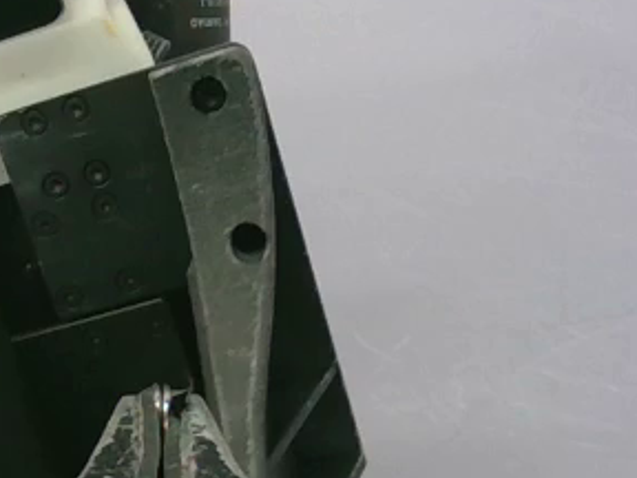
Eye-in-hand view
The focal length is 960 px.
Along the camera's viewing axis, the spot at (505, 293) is 699 millimetres out.
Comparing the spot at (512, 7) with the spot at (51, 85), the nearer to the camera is the spot at (51, 85).
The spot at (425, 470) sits 716 millimetres from the camera.
